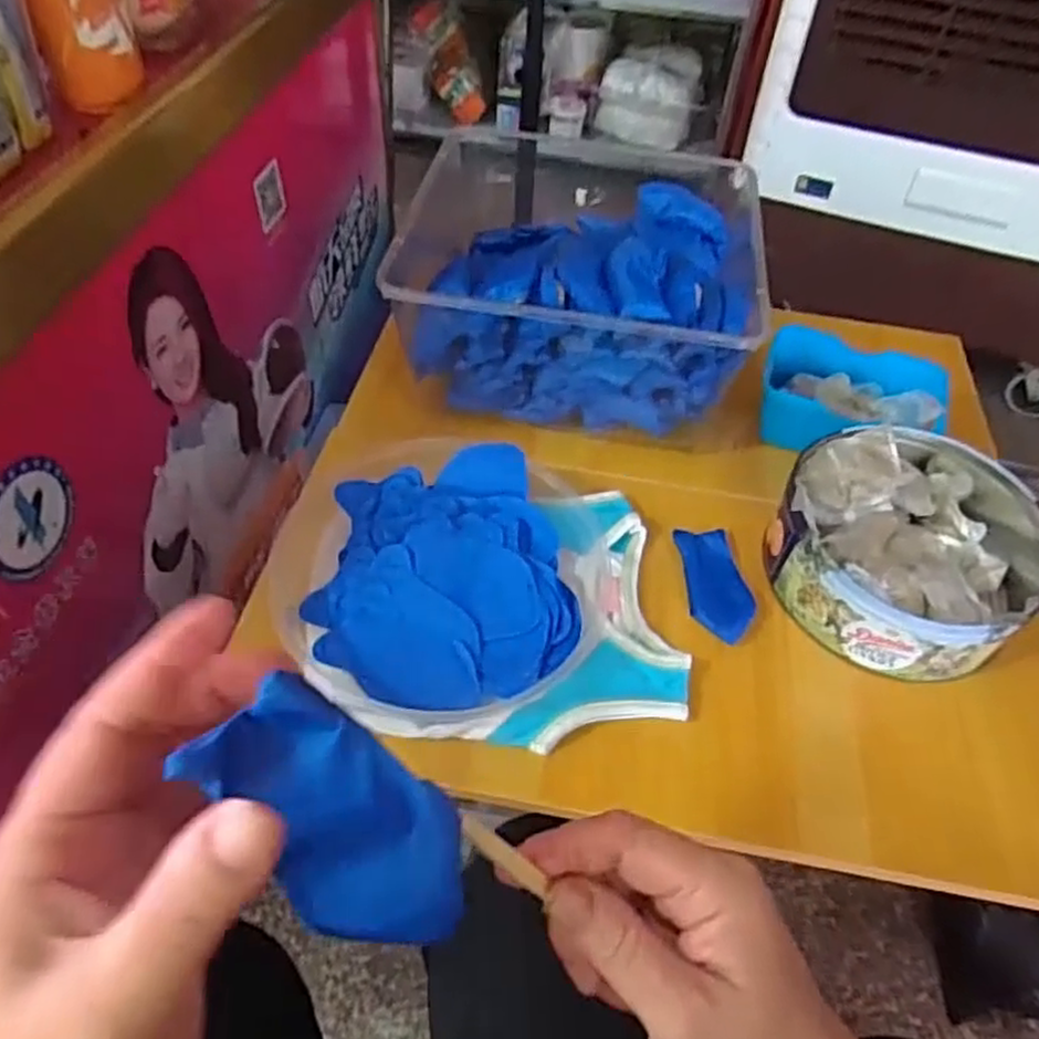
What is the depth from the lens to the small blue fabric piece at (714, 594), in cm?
60.6
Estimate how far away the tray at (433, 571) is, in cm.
57.7
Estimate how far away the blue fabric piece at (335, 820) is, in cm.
22.4
